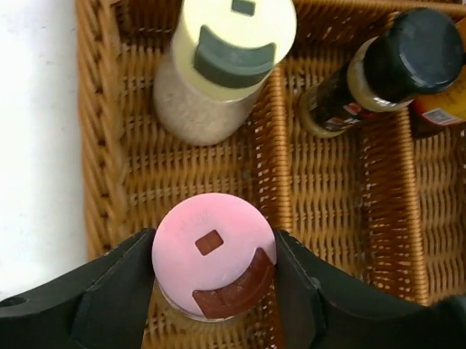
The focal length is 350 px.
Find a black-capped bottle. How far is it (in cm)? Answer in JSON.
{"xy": [414, 60], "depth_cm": 15.9}
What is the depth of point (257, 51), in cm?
13.9
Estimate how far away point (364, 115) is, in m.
0.21
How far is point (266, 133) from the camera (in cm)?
21.7
